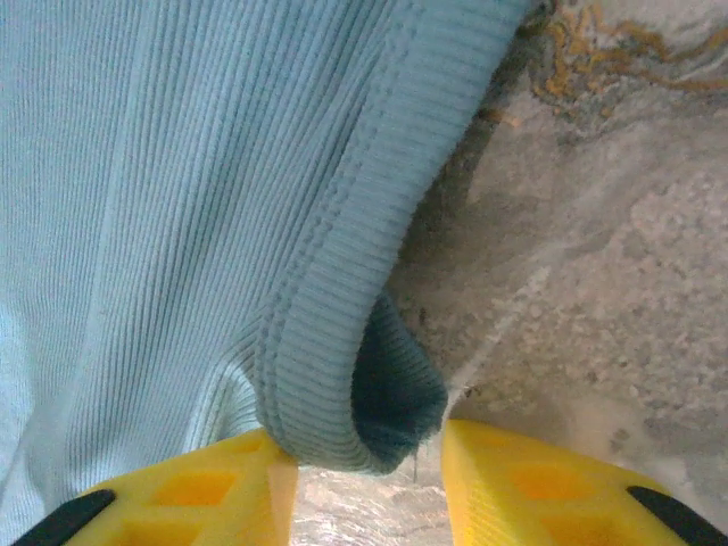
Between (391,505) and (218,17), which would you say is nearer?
(218,17)

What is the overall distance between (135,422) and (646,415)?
13.5cm

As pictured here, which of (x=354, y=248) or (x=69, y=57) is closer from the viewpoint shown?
(x=354, y=248)

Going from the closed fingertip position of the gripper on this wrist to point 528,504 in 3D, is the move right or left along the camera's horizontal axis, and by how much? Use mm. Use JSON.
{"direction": "right", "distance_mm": 21}

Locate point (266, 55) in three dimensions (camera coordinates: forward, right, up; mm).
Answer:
(79, -18, 39)

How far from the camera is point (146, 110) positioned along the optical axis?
0.10 m

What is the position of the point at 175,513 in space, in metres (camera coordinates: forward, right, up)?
(0.059, -0.025, -0.032)

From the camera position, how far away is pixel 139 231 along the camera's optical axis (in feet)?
0.35

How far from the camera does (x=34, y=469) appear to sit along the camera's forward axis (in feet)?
0.58

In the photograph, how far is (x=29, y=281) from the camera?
0.14m

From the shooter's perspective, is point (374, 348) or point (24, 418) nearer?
point (374, 348)

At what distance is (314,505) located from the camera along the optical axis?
12.2cm

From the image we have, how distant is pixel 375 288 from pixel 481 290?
2.1cm

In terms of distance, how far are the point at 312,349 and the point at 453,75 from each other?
4.5 cm

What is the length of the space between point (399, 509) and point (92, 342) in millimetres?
100

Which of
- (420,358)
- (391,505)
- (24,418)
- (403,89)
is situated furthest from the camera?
(24,418)

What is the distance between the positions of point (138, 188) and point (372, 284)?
6.9cm

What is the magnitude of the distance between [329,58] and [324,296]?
0.04 metres

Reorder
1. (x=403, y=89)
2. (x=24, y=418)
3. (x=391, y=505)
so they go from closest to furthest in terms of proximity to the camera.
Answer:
1. (x=403, y=89)
2. (x=391, y=505)
3. (x=24, y=418)

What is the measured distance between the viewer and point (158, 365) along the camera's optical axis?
4.83 inches

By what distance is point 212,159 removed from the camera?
0.303 feet

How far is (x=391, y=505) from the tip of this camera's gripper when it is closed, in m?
0.03

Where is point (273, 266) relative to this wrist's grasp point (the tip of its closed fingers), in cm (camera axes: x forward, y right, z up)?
(0.0, -2.0, 3.7)

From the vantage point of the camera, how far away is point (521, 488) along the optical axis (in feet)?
0.24

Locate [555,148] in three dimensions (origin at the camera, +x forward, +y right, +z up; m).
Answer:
(0.065, 0.028, 0.018)

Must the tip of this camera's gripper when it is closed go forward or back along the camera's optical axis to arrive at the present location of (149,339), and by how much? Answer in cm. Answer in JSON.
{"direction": "forward", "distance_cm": 2.6}

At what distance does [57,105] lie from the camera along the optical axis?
110 millimetres
